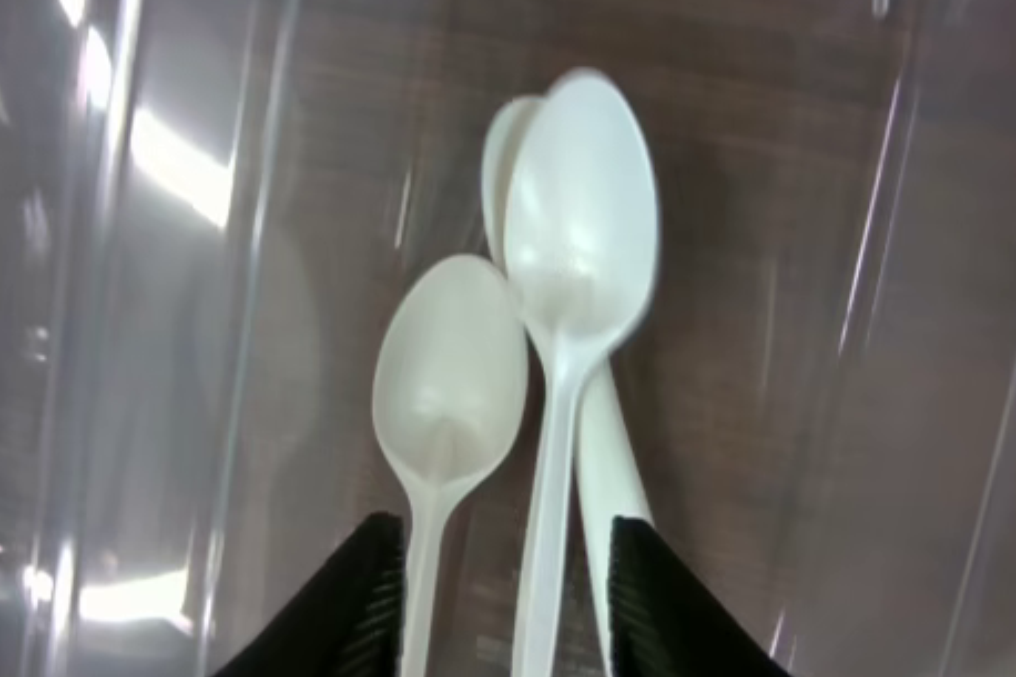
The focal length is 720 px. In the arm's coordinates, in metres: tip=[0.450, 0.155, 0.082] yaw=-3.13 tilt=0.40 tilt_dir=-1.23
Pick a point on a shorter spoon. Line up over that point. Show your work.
Shorter spoon: at (449, 378)
Spot straight below the gripper: (550, 419)
Offset right in the picture ≈ -0.025 m
Offset up in the picture ≈ 0.008 m
Picture right, in the arm's axes = (cos(yaw), sin(yaw)) = (cos(-3.13), sin(-3.13)) = (-1.000, -0.012)
Picture up, in the arm's axes = (-sin(yaw), cos(yaw)) = (0.012, -1.000)
Move = offset right × picture right + offset up × picture up = -0.025 × (-1.000, -0.012) + 0.008 × (0.012, -1.000) = (0.025, -0.008) m
Goal = tip + move = (0.450, 0.155) + (0.025, -0.008) = (0.475, 0.147) m
Length of the move = √(0.025² + (-0.008)²) = 0.026 m
Lined up already (within 0.02 m)? 0.026 ≥ 0.02, so no
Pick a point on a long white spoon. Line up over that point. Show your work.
Long white spoon: at (577, 243)
Spot straight below the gripper: (550, 419)
Offset right in the picture ≈ 0.006 m
Offset up in the picture ≈ 0.042 m
Picture right, in the arm's axes = (cos(yaw), sin(yaw)) = (cos(-3.13), sin(-3.13)) = (-1.000, -0.012)
Picture up, in the arm's axes = (-sin(yaw), cos(yaw)) = (0.012, -1.000)
Move = offset right × picture right + offset up × picture up = 0.006 × (-1.000, -0.012) + 0.042 × (0.012, -1.000) = (-0.005, -0.042) m
Goal = tip + move = (0.450, 0.155) + (-0.005, -0.042) = (0.445, 0.113) m
Length of the move = √((-0.005)² + (-0.042)²) = 0.042 m
Lined up already (within 0.02 m)? 0.042 ≥ 0.02, so no
